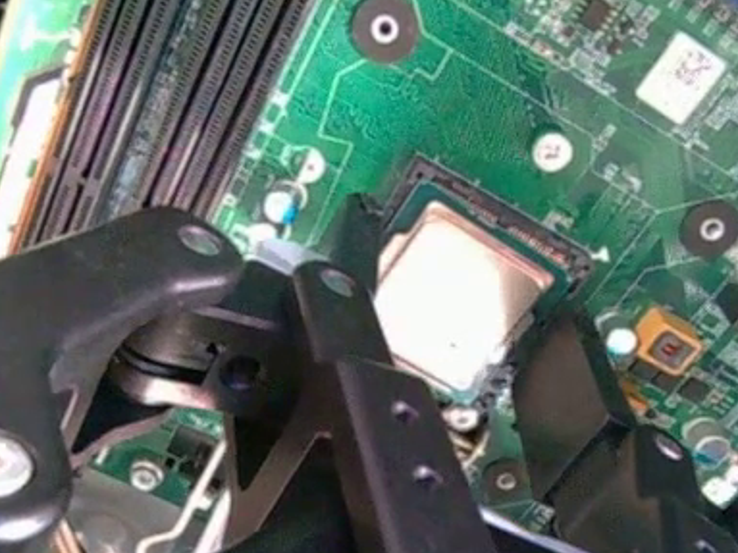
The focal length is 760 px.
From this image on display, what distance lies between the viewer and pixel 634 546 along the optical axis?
9.6cm

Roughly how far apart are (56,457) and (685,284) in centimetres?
13.2

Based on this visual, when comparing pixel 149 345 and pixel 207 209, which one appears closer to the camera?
pixel 149 345

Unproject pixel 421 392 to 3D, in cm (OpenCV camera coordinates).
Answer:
(0.6, 1.4, 9.3)

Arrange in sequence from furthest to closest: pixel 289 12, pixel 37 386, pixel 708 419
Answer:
pixel 708 419 > pixel 289 12 > pixel 37 386

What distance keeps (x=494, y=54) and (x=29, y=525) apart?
11.3 cm

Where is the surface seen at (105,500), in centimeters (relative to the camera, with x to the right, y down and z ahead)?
(-7.1, 6.1, 20.5)

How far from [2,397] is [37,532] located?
0.014 m

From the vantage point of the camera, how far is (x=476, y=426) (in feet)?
0.571

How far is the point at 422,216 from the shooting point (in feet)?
0.491

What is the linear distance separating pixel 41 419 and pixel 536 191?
0.108 metres

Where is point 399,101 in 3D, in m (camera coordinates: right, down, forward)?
(0.006, -0.033, 0.147)

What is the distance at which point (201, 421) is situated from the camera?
181 millimetres

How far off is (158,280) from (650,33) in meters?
0.099

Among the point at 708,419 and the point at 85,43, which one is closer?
the point at 85,43

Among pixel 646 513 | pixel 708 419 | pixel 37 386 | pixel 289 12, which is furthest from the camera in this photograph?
pixel 708 419

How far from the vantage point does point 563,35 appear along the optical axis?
0.140m

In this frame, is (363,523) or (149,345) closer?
(363,523)

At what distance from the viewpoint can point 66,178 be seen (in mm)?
151

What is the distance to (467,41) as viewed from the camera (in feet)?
0.465

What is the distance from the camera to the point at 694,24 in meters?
0.137

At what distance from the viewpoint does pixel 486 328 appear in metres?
0.158

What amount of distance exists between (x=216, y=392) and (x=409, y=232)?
60mm
